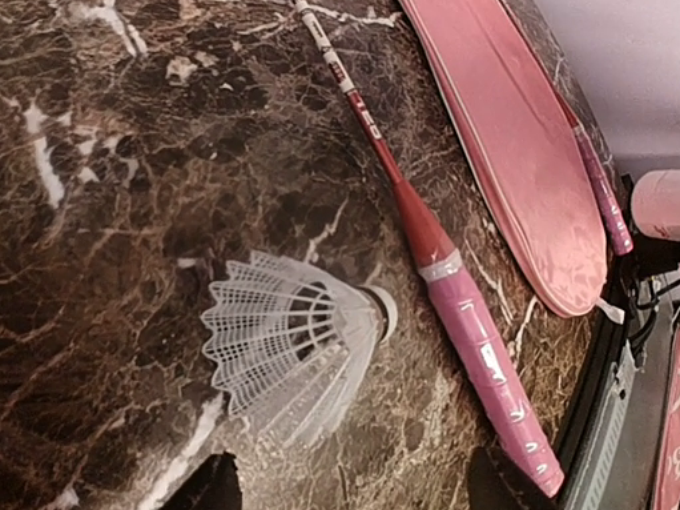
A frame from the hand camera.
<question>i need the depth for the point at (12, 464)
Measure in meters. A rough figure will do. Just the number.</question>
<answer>0.11</answer>
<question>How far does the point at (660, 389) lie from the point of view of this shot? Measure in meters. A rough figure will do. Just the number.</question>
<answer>0.55</answer>
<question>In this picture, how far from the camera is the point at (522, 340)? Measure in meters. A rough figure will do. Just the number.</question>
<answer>0.30</answer>
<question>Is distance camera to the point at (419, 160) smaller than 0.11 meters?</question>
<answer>no</answer>
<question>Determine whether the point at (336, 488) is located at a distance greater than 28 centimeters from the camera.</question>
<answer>no</answer>
